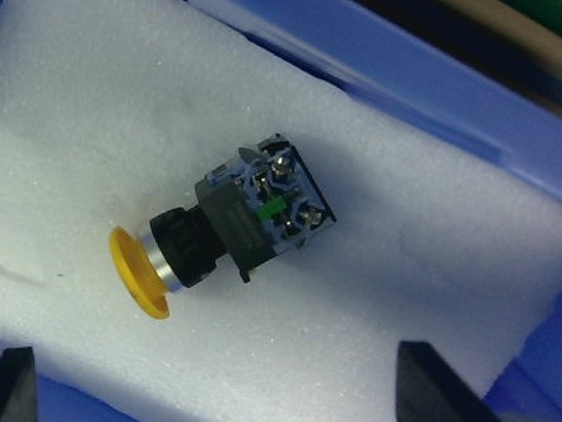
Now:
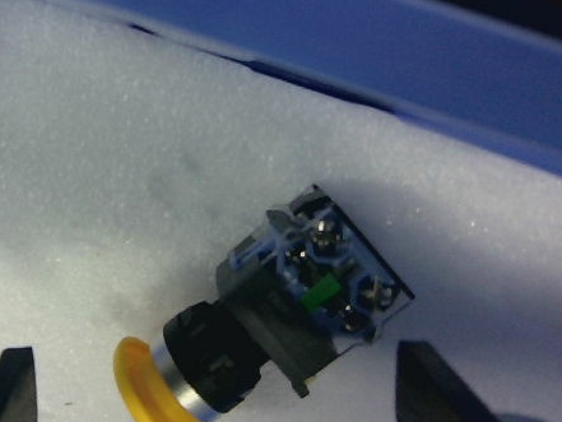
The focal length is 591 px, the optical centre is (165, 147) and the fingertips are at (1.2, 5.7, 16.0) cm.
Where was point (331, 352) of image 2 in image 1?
[272, 252]
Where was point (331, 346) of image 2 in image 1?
[273, 247]
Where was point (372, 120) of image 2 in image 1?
[328, 92]
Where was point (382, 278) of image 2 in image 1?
[316, 204]
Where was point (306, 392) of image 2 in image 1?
[248, 279]
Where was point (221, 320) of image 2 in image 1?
[196, 218]
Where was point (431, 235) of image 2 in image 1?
[355, 183]
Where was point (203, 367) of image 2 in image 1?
[179, 250]
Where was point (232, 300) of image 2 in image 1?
[206, 205]
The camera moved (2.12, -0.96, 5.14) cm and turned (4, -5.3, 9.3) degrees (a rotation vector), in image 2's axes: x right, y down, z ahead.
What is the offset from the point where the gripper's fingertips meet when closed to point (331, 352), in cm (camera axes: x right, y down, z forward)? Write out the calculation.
In image 1: (272, 252)
Lens distortion: small
With the camera's turn undone = (272, 252) rotated by (-4, 5.3, -9.3) degrees = (351, 274)
Shift in y = 274 − 352 = -78 px
Pixels from centre = 274 − 147 = 127 px
Depth = (focal length × move down − pixels from centre × move ahead) / shift = (591 × (-0.96) − 127 × 5.14) / (-78) = (-567.36 − 652.78) / (-78) = -1220.14 / (-78) = 15.6 cm
Right of the camera = (x − centre x) × depth / focal length = (331 − 165) × 15.6 / 591 = 4.4 cm
Down from the camera = (y − centre y) × depth / focal length = (352 − 147) × 15.6 / 591 = 5.4 cm
Offset = (right, down, depth) − fingertips = (4.4, 5.4, 15.6) − (1.2, 5.7, 16.0) = (3.2, -0.3, -0.4) cm
Is that point where the fingertips would close? maybe
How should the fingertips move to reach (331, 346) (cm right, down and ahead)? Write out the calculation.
In image 1: (273, 247)
Lens distortion: small
With the camera's turn undone = (273, 247) rotated by (-4, 5.3, -9.3) degrees = (351, 269)
Shift in y = 269 − 346 = -77 px
Pixels from centre = 269 − 147 = 122 px
Depth = (focal length × move down − pixels from centre × move ahead) / shift = (591 × (-0.96) − 122 × 5.14) / (-77) = (-567.36 − 627.08) / (-77) = -1194.44 / (-77) = 15.5 cm
Right of the camera = (x − centre x) × depth / focal length = (331 − 165) × 15.5 / 591 = 4.4 cm
Down from the camera = (y − centre y) × depth / focal length = (346 − 147) × 15.5 / 591 = 5.2 cm
Offset = (right, down, depth) − fingertips = (4.4, 5.2, 15.5) − (1.2, 5.7, 16.0) = (3.2, -0.5, -0.5) cm
Is that point where the fingertips would close? maybe
